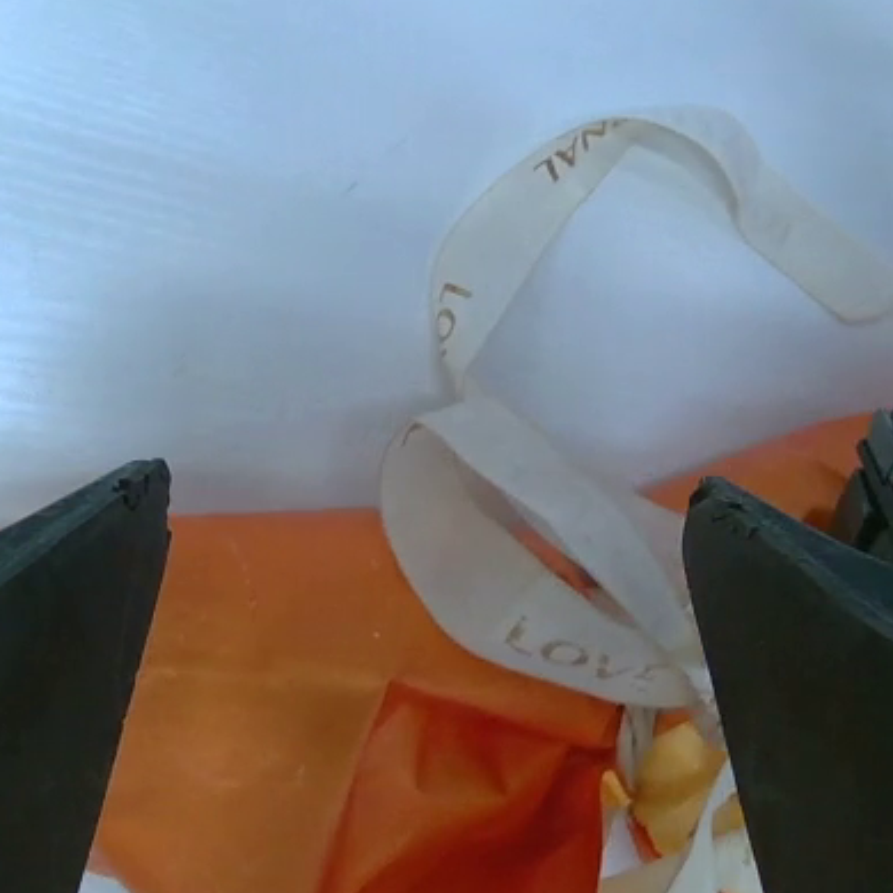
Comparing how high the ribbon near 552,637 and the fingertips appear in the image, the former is lower.
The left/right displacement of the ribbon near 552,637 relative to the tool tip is 1.1 in right.
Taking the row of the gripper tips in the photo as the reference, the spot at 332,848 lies below it.
